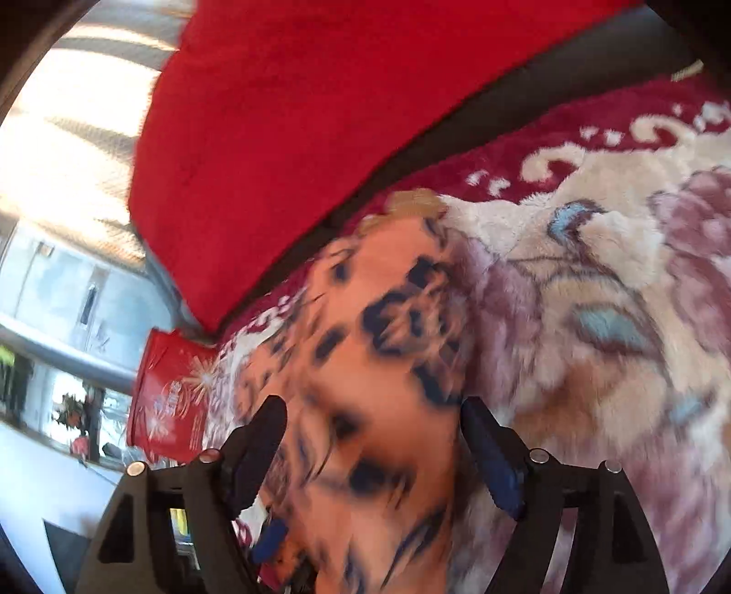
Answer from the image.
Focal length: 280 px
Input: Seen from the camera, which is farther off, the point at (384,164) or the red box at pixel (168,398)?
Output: The red box at pixel (168,398).
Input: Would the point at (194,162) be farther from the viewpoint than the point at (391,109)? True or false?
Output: True.
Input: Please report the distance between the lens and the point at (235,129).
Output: Approximately 29.7 centimeters.
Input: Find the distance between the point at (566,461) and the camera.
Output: Approximately 8.3 centimeters.
